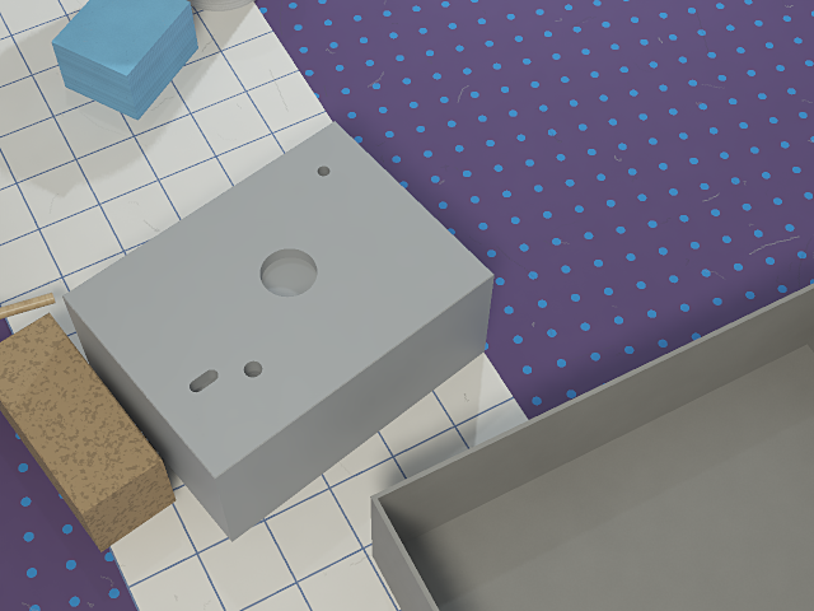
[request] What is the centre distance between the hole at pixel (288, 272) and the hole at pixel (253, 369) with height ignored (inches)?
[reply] 2
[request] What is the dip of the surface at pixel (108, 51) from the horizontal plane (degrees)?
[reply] 0
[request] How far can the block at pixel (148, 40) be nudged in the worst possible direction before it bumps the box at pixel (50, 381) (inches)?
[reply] 6
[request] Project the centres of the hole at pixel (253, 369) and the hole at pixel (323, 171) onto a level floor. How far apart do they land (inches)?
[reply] 5
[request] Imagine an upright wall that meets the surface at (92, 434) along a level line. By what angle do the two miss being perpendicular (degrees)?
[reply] 0
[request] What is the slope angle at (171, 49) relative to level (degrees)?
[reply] 90
